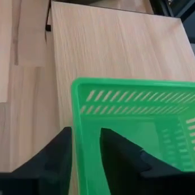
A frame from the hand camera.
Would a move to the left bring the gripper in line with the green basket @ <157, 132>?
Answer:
No.
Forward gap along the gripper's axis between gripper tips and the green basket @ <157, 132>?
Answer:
Roughly 0.080 metres.
